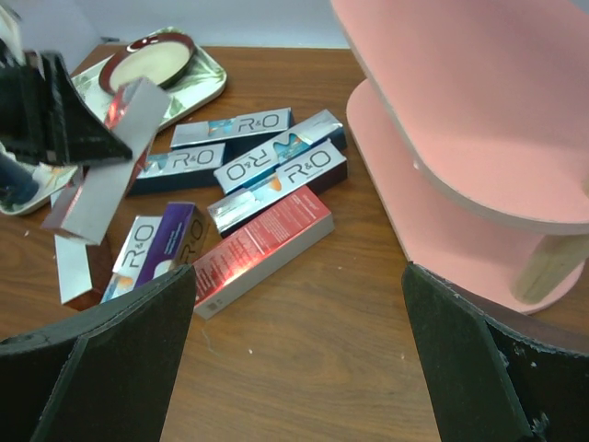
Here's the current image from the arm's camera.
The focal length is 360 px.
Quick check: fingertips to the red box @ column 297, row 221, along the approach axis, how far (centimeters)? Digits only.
19.9
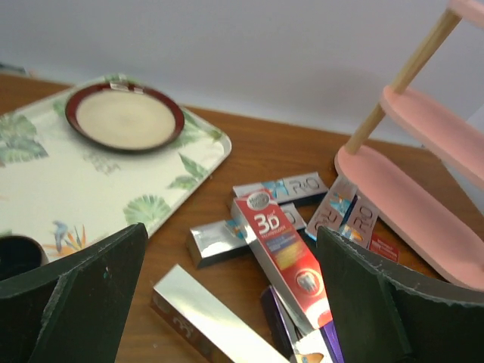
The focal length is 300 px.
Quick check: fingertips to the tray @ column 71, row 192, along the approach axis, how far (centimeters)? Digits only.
19.4
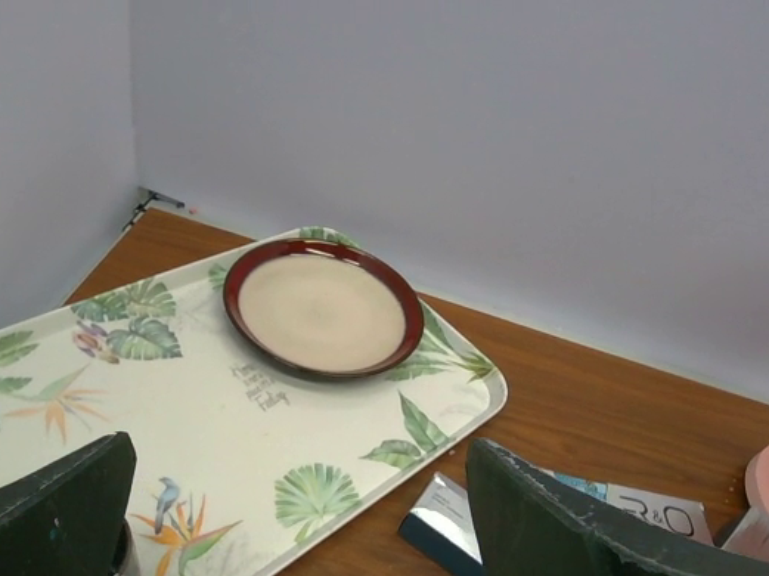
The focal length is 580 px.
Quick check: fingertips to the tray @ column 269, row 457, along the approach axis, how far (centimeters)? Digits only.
17.3
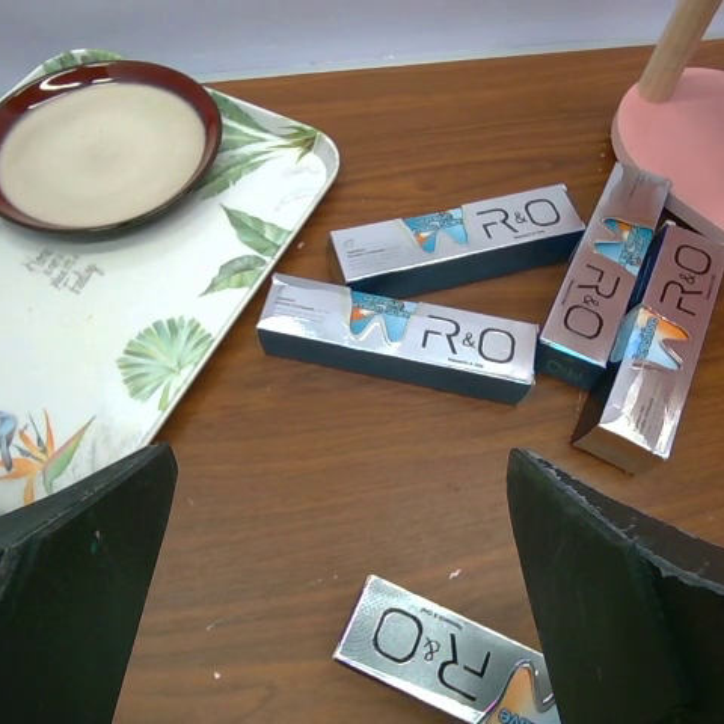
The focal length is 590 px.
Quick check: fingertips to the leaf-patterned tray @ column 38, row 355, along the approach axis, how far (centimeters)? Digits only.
20.4
